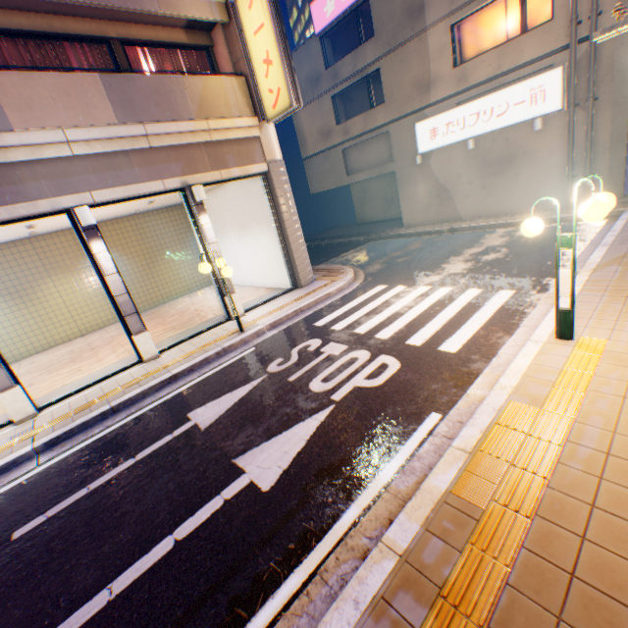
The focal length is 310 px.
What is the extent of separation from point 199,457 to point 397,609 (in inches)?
137

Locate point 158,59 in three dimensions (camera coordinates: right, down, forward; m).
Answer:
(-4.68, -7.67, 9.45)

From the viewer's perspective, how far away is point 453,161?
15.7 meters

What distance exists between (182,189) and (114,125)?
6.75 ft

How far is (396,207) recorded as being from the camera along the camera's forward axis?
24094 millimetres

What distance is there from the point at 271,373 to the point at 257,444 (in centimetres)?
212

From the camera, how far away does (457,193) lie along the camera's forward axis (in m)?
16.2

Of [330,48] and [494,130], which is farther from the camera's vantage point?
[330,48]

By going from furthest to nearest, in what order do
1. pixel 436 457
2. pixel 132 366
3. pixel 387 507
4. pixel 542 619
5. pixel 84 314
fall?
pixel 84 314
pixel 132 366
pixel 436 457
pixel 387 507
pixel 542 619

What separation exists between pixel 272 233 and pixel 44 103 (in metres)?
6.76

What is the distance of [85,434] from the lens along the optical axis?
6.42 meters

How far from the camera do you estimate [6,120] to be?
6.40 meters

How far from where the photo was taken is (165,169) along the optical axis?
8.58 m

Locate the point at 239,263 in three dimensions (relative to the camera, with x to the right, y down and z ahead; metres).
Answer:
(-3.48, -2.37, 14.73)

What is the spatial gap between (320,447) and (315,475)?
462 millimetres

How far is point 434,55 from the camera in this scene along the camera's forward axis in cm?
1451

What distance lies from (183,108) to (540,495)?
35.3ft

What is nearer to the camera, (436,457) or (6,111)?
(436,457)

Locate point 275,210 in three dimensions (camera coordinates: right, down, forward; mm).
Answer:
(-1390, -3712, 11258)

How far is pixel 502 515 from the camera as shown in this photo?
112 inches

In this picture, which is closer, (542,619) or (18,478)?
(542,619)

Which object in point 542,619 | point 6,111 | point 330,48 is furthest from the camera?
point 330,48

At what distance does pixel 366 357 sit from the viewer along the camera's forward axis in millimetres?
6457
